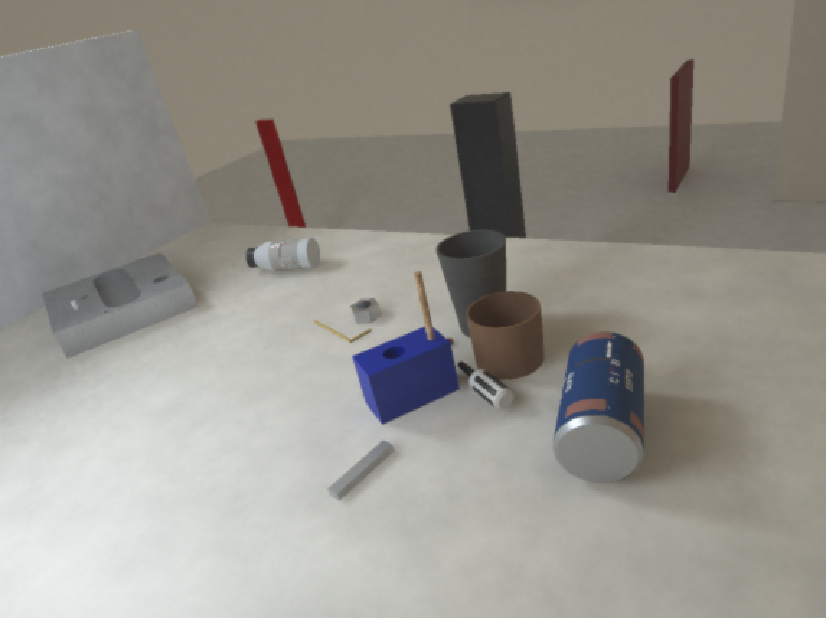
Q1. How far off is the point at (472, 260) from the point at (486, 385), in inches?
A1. 5 inches

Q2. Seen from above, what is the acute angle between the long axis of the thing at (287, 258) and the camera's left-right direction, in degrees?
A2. 14°

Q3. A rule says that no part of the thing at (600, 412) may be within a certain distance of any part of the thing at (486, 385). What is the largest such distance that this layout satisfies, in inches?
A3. 2 inches

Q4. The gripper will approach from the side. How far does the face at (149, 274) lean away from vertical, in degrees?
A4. 89°

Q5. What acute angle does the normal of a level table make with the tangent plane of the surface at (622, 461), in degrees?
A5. 0°

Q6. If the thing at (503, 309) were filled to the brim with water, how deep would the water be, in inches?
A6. 2 inches

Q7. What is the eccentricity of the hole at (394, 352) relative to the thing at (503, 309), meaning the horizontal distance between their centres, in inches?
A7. 5 inches

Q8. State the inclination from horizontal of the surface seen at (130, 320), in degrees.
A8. 90°

